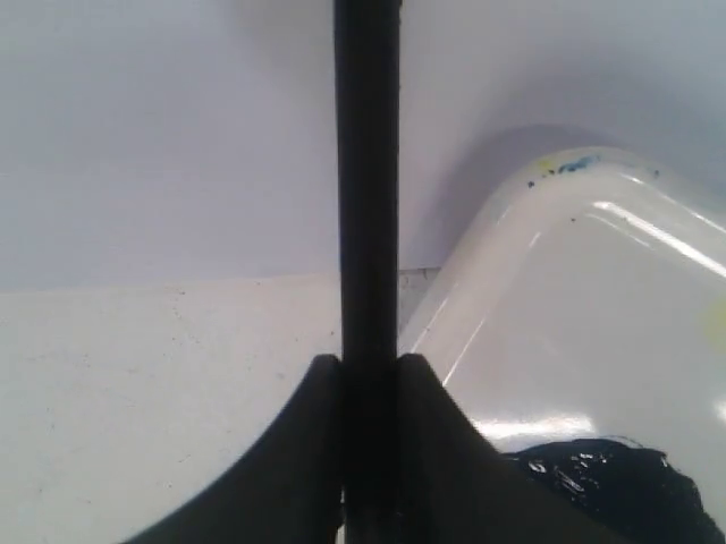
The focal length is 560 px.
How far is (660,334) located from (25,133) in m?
0.191

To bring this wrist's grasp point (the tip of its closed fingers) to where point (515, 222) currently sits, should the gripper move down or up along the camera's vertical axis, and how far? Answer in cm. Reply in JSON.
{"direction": "up", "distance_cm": 3.8}

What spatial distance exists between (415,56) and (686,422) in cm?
12.9

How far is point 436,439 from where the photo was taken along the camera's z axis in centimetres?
8.3

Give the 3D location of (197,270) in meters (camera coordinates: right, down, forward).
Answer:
(-0.049, 0.007, 0.169)

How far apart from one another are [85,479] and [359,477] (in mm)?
127

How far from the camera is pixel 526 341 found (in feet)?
0.532

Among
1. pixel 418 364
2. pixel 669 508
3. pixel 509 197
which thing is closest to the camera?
pixel 418 364

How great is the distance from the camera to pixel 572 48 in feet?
0.474

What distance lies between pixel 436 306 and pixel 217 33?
0.097 meters

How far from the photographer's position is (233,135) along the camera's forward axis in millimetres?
159

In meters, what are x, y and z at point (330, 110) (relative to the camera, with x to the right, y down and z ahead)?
(-0.009, -0.038, 0.155)

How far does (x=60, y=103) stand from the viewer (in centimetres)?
16.1

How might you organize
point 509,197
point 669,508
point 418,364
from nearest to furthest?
point 418,364 → point 509,197 → point 669,508

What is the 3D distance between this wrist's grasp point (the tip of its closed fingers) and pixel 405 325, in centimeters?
4.9

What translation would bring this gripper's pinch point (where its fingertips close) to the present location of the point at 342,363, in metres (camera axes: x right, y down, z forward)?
(-0.005, -0.010, -0.013)

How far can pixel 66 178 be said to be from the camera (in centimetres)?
16.6

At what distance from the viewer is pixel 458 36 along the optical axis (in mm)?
147

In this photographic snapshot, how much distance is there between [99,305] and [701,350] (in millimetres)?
177

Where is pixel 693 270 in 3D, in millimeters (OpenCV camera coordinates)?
(90, 6, 153)

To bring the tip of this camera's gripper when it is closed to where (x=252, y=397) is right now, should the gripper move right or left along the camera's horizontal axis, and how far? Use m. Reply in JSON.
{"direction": "left", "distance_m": 0.036}

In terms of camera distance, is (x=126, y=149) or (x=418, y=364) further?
(x=126, y=149)

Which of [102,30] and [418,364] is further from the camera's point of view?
[102,30]

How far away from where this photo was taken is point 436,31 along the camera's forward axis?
0.147 m

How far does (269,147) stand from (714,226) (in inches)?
4.76

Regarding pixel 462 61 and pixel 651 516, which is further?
pixel 651 516

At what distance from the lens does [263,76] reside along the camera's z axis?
15.4 cm
